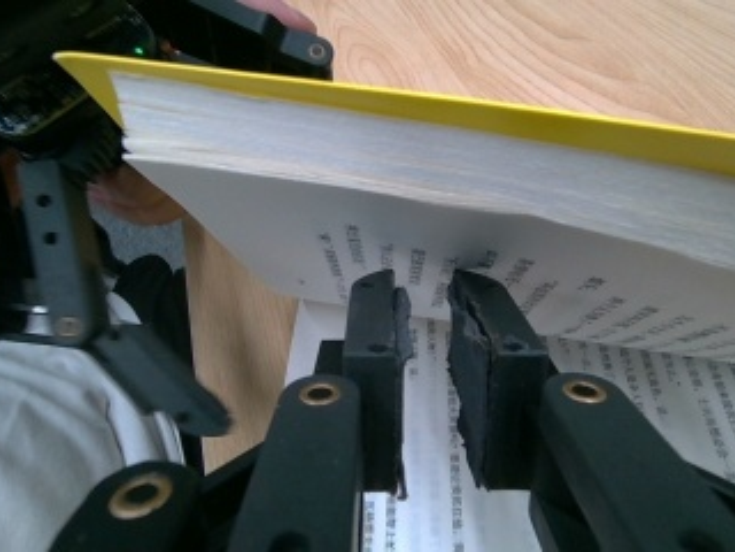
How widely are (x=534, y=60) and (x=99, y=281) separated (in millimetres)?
268

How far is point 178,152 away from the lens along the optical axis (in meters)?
0.088

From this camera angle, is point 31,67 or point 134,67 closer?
point 134,67

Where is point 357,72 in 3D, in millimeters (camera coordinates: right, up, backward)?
(-6, 132, -322)

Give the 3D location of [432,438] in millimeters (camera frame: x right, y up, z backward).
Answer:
(22, -55, -169)

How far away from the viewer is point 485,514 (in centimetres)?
15.2

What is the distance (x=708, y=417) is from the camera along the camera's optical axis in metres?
0.158

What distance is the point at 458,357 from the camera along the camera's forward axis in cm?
9.4

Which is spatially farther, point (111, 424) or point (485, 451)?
point (111, 424)

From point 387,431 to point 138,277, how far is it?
0.300m

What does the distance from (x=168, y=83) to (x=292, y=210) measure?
0.130 ft

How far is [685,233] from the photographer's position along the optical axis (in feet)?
0.273

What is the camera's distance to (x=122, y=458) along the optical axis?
0.238 m

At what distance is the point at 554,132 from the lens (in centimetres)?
8.0

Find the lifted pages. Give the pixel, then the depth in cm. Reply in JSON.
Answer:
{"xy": [472, 148], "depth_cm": 8.4}

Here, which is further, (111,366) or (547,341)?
(547,341)

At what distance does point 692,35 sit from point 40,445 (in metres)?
0.398

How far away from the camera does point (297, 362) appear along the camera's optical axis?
0.642 ft
